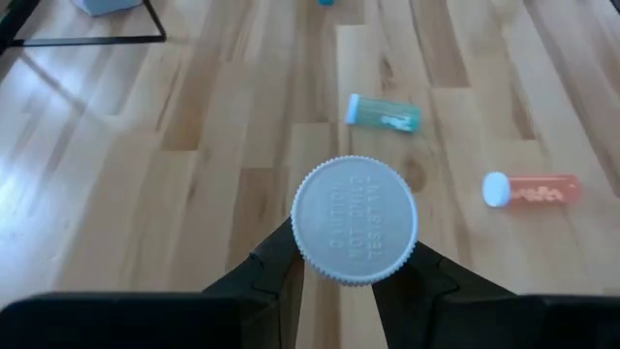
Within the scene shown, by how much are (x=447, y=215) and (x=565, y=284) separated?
0.09 meters

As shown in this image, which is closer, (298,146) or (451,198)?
(451,198)

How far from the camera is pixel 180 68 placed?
34.9 centimetres

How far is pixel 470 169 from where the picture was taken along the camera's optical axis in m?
0.27

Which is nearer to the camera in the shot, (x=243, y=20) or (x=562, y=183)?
(x=562, y=183)

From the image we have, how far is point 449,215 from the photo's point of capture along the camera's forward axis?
0.25 metres

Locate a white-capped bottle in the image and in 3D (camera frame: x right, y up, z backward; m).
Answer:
[356, 220], at (0.010, -0.010, -0.070)

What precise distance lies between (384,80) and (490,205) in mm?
157

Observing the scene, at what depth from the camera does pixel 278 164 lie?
28.2 centimetres

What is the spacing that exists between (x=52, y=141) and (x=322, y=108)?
0.889 feet

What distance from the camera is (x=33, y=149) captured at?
12.06 inches

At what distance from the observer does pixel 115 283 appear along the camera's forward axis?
24.0cm

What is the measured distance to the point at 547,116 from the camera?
0.946 feet

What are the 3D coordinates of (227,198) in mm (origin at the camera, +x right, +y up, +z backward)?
(-73, -18, -269)

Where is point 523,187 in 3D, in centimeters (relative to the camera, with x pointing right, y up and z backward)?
(16.5, -0.8, -24.3)

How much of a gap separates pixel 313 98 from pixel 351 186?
0.26 metres

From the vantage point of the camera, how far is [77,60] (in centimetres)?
36.6
